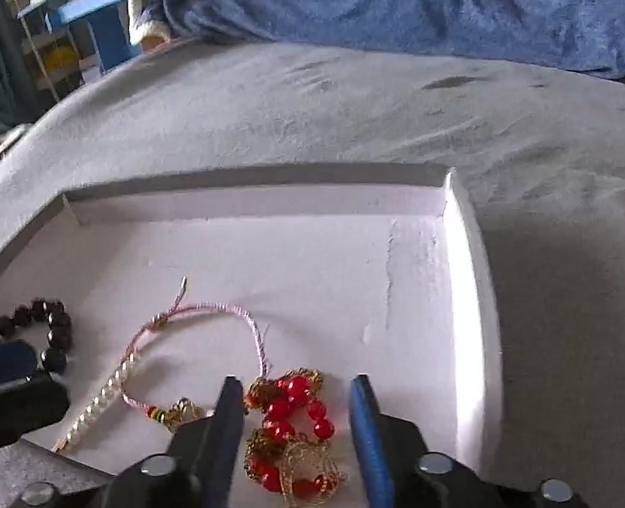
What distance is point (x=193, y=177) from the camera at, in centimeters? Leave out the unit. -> 25.4
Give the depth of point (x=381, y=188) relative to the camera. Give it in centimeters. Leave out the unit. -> 23.3
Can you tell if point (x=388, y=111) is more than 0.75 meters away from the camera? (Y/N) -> N
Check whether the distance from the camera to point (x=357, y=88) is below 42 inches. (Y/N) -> Y
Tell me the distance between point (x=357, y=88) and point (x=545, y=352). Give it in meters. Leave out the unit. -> 0.394
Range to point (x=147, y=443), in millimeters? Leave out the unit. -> 147
